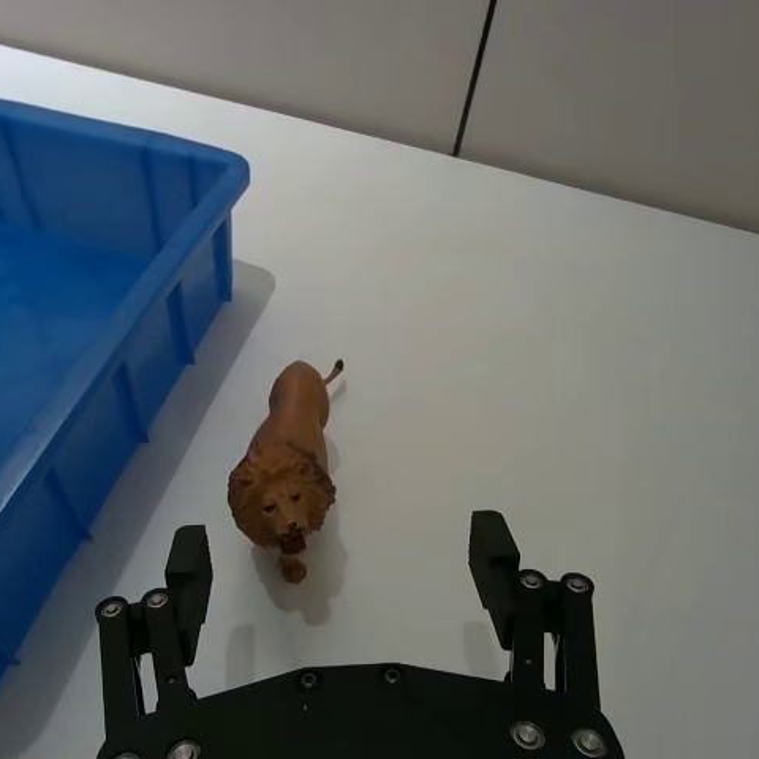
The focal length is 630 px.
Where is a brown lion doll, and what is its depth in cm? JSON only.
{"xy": [280, 486], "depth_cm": 17.5}
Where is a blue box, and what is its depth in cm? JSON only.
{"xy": [27, 261], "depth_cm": 32.6}
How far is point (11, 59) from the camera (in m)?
0.475
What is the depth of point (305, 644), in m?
0.214
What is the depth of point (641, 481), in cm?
27.0
